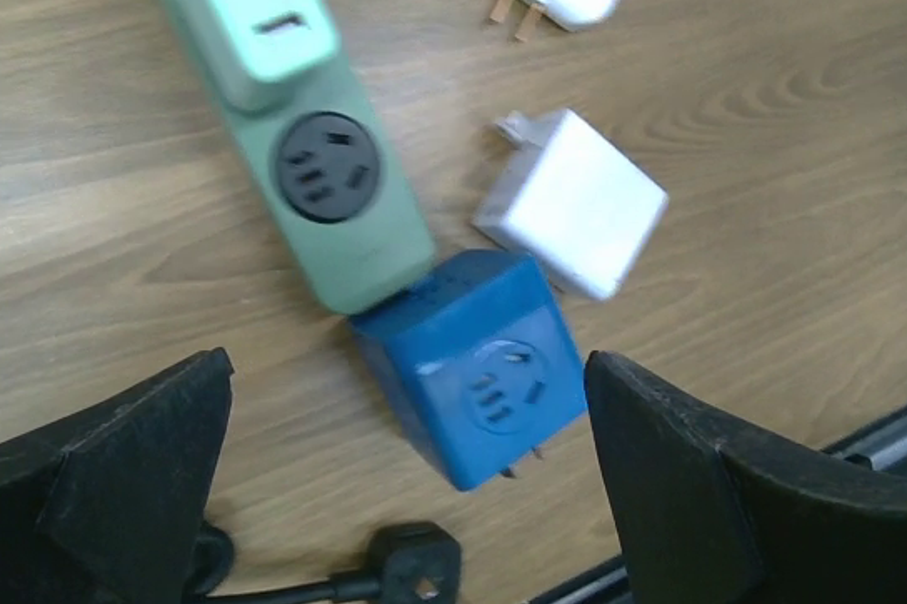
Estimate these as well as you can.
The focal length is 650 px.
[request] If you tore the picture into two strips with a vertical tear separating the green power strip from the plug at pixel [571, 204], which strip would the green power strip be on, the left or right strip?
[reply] Left.
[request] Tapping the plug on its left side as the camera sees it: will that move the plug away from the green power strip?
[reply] Yes.
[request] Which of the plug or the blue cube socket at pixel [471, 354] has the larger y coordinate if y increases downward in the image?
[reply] The blue cube socket.
